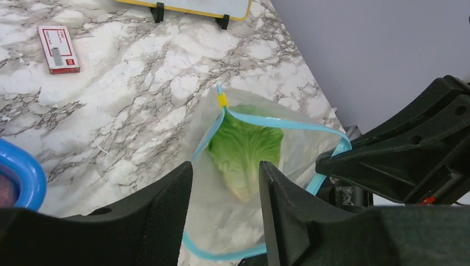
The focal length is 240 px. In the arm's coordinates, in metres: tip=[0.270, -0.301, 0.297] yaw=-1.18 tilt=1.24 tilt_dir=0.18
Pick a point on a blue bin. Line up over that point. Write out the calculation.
Blue bin: pixel (20, 167)
Where the gripper would land: (137, 193)
Error right in the image ≈ -0.125 m
Error up in the image ≈ 0.012 m
Image right, in the arm's axes = (cos(yaw), sin(yaw)) = (cos(-1.18), sin(-1.18)) = (0.381, -0.925)
Image up, in the arm's axes = (-sin(yaw), cos(yaw)) = (0.925, 0.381)
Move = error right × image right + error up × image up = -0.125 × (0.381, -0.925) + 0.012 × (0.925, 0.381) = (-0.037, 0.120) m
Goal = tip + move = (0.270, -0.301) + (-0.037, 0.120) = (0.233, -0.181) m
Distance to move = √((-0.037)² + 0.120²) = 0.126 m
Lined up before moving (within 0.02 m)? 0.126 ≥ 0.02, so no
